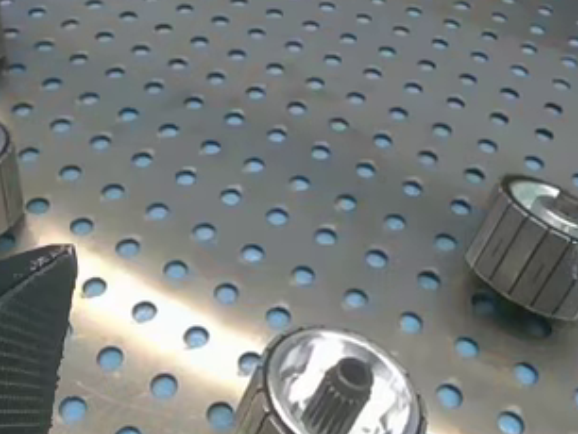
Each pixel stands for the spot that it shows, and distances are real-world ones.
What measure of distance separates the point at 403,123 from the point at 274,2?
3.29 inches

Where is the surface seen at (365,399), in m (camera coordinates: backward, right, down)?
(-0.158, 0.015, 0.038)

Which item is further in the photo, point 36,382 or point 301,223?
point 301,223

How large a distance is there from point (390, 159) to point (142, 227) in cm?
8.7

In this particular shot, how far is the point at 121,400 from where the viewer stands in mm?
182

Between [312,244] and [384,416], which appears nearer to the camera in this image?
[384,416]

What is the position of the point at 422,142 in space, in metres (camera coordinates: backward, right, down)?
(-0.261, 0.046, -0.026)

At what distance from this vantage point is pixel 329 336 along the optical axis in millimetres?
170

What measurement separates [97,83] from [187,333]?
4.24 inches

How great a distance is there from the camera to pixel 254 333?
0.20 metres

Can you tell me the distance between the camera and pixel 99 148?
0.793 feet

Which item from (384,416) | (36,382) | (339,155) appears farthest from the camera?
(339,155)

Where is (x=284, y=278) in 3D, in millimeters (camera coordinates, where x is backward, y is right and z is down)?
(-214, -2, 17)

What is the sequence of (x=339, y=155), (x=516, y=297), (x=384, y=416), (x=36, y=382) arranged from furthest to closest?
1. (x=339, y=155)
2. (x=516, y=297)
3. (x=384, y=416)
4. (x=36, y=382)

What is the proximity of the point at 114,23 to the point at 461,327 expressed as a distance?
0.17 metres

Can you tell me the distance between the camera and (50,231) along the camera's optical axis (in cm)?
21.3

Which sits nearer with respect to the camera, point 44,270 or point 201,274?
point 44,270

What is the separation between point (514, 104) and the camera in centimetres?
28.1

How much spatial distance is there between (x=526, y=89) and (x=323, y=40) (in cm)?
8.0

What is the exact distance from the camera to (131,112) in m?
0.25

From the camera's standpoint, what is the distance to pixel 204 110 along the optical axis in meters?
0.26

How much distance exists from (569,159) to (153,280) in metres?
0.15

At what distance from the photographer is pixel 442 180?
0.25 metres
